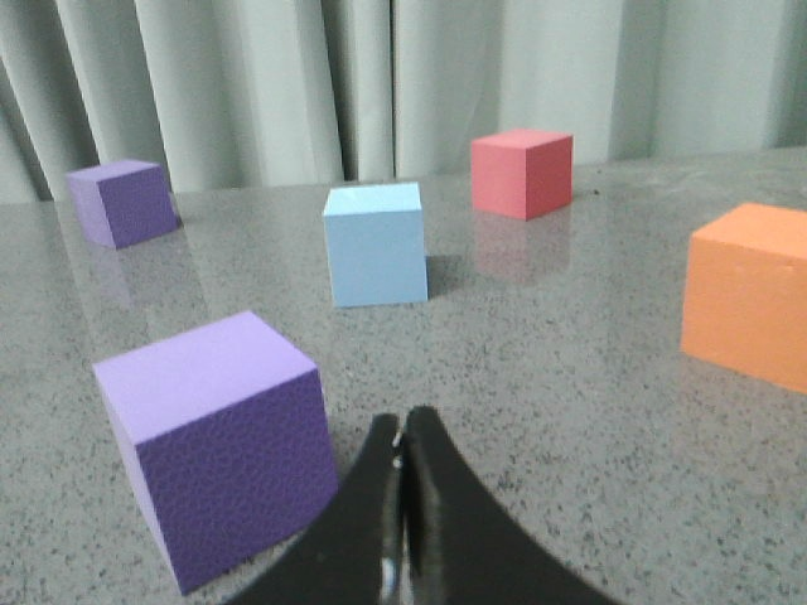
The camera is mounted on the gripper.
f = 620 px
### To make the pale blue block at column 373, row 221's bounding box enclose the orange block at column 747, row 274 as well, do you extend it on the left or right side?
right

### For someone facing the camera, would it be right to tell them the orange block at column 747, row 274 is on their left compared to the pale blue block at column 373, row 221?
yes

